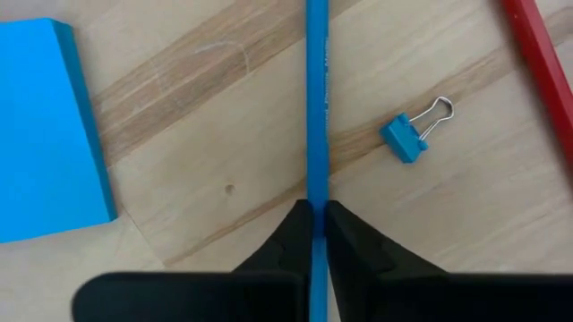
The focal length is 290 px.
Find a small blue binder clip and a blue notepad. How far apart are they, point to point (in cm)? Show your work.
Small blue binder clip: pixel (406, 142), depth ≈ 9.7 cm
Blue notepad: pixel (56, 199), depth ≈ 10.8 cm
Difference in the image plane ≈ 12.8 cm
Depth difference = 10.8 - 9.7 = 1.1 cm
Total distance = sqrt(difference in the image plane^2 + depth difference^2) = sqrt(12.8^2 + 1.1^2) = 12.8 cm
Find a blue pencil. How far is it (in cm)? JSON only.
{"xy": [320, 72], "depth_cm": 9.6}
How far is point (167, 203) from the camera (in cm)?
11.3
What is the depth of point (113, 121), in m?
0.108
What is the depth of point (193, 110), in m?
0.105
